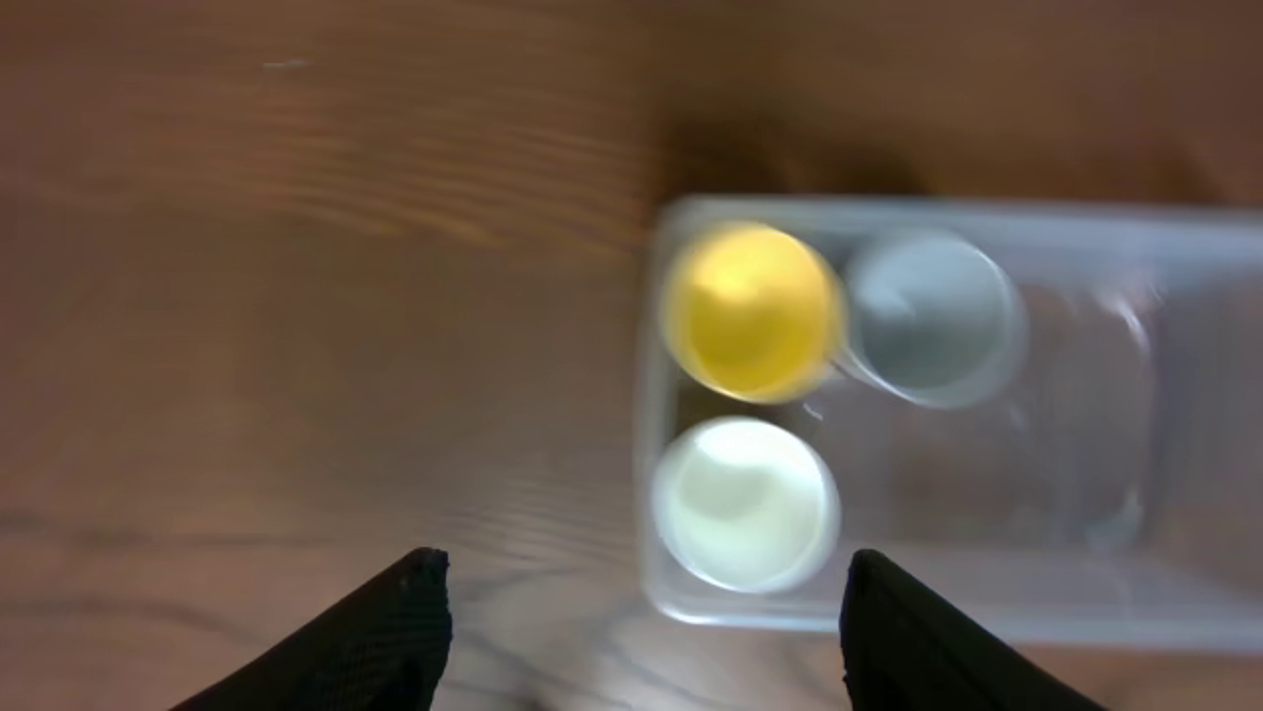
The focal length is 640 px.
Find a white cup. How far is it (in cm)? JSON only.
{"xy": [746, 512], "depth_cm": 28.9}
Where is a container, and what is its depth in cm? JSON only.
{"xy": [1062, 496], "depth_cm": 37.7}
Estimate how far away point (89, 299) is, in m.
0.371
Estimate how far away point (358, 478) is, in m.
0.372
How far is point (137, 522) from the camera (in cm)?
36.9
